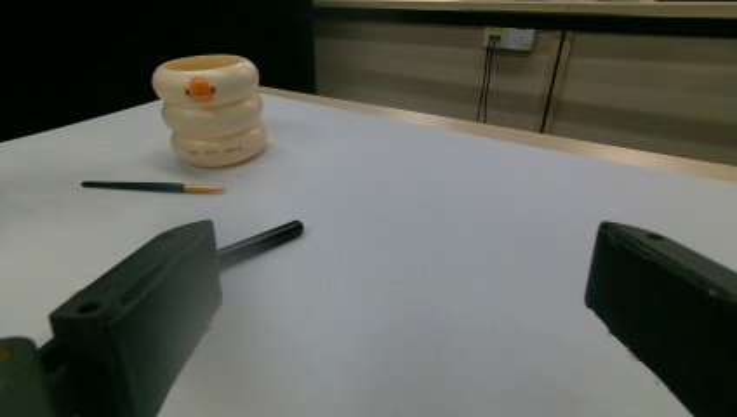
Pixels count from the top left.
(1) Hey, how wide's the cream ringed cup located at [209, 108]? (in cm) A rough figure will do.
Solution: Something like 10 cm.
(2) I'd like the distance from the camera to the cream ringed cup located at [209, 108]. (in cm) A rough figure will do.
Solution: 36 cm or so.
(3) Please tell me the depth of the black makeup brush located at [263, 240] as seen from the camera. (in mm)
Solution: Depth: 274 mm.
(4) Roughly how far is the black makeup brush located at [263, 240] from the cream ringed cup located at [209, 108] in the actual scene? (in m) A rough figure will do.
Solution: Around 0.17 m, point to point.
